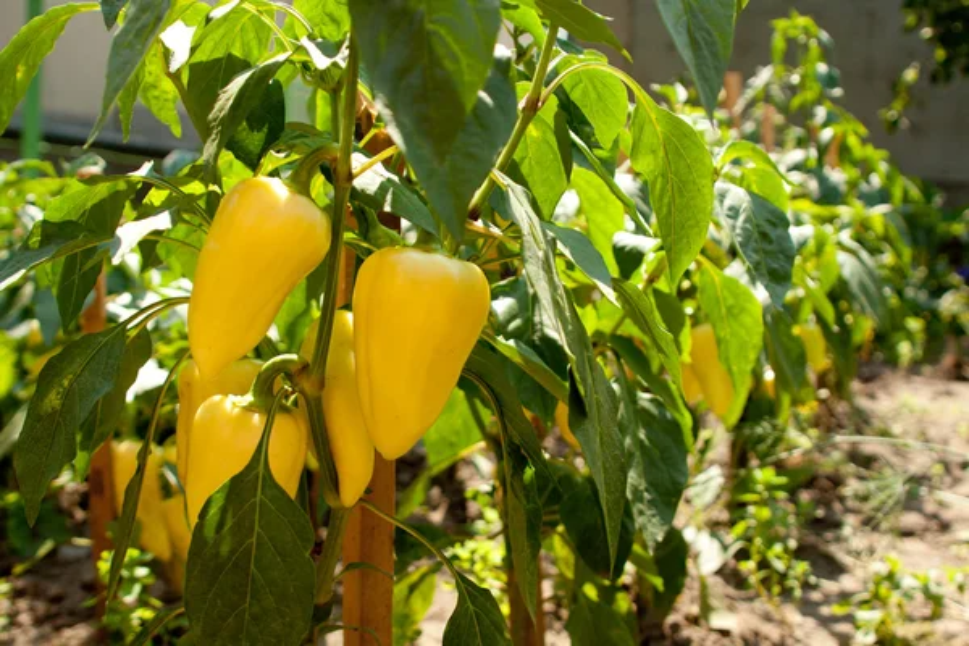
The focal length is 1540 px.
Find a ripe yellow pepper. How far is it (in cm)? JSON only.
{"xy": [412, 339], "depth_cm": 71.6}
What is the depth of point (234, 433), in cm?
77.4
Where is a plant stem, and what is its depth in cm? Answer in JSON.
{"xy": [339, 217], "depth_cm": 75.6}
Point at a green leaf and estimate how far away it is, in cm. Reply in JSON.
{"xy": [580, 359], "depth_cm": 72.3}
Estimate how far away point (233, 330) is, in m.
0.726
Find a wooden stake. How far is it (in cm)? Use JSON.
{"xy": [100, 456], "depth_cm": 141.5}
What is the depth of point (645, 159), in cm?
85.5
